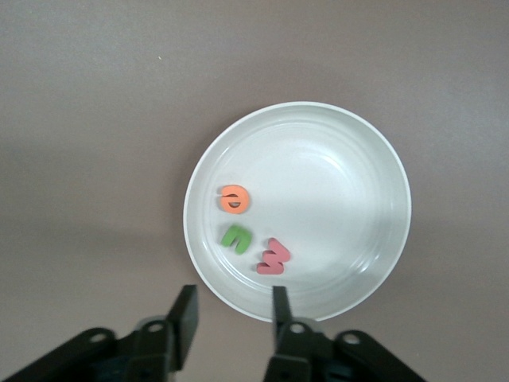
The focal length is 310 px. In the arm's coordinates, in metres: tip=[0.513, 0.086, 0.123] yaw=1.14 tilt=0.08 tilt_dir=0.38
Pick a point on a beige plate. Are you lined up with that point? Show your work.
Beige plate: at (342, 152)
Spot straight below the gripper: (236, 236)
Offset right in the picture ≈ 0.096 m
Offset up in the picture ≈ 0.075 m
Picture right, in the arm's axes = (cos(yaw), sin(yaw)) = (cos(1.14), sin(1.14)) = (0.418, 0.909)
Picture up, in the arm's axes = (-sin(yaw), cos(yaw)) = (-0.909, 0.418)
Move = offset right · picture right + offset up · picture up = 0.096 · (0.418, 0.909) + 0.075 · (-0.909, 0.418) = (-0.028, 0.119) m
Target = tip + move = (0.513, 0.086) + (-0.028, 0.119) = (0.485, 0.205) m
Distance to move = √((-0.028)² + 0.119²) = 0.122 m
Lined up (within 0.02 m)? 0.122 ≥ 0.02, so no
